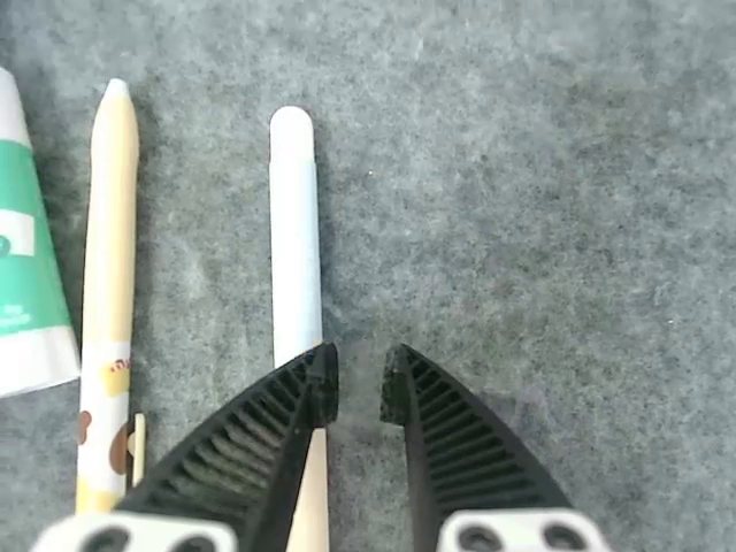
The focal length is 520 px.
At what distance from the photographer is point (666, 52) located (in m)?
0.154

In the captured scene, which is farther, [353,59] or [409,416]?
[353,59]

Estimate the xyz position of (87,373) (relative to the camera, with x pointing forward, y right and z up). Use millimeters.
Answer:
(126, -71, -23)

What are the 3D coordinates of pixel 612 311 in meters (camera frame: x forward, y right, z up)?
(0.142, 0.064, -0.009)

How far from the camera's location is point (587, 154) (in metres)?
0.148

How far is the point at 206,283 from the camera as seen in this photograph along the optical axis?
138 millimetres

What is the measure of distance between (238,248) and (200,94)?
0.045 metres

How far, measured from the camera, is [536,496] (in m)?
0.083

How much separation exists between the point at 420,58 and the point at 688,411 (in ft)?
0.402

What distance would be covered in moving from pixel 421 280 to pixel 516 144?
0.048 metres

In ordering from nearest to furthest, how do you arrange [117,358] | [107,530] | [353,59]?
[107,530], [117,358], [353,59]

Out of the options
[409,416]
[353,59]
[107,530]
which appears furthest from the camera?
[353,59]

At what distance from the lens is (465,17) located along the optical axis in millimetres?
153

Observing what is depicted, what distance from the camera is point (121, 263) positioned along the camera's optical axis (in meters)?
0.132

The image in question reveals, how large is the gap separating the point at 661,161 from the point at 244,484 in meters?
0.138

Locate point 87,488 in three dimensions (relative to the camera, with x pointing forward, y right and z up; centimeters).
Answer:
(12.2, -6.8, -5.0)

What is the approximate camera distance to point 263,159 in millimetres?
143

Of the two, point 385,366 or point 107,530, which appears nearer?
point 107,530

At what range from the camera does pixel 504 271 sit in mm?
142

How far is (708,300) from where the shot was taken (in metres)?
0.144

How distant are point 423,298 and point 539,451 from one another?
0.050 meters

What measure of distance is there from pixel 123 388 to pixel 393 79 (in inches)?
4.31

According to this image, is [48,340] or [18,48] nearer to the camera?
[48,340]
